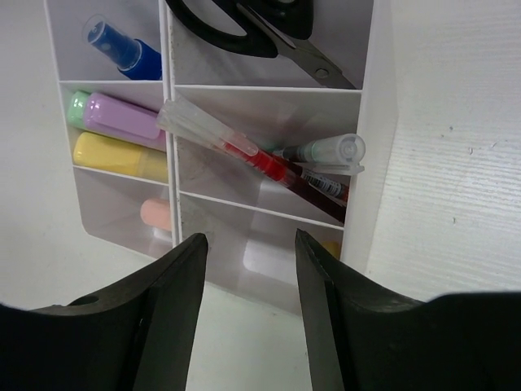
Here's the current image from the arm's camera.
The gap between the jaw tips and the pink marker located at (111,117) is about 119 millimetres.
